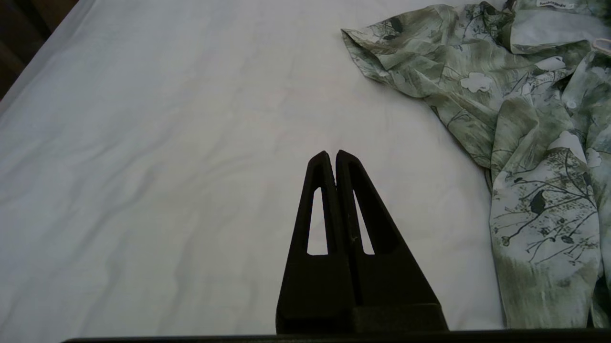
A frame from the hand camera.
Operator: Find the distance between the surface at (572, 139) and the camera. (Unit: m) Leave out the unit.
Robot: 0.333
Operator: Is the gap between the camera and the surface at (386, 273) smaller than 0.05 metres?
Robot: No.
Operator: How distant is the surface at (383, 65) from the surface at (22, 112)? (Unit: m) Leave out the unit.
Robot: 0.451
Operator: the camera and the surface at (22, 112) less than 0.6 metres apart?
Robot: Yes.
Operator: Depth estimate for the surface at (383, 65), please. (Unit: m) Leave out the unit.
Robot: 0.429
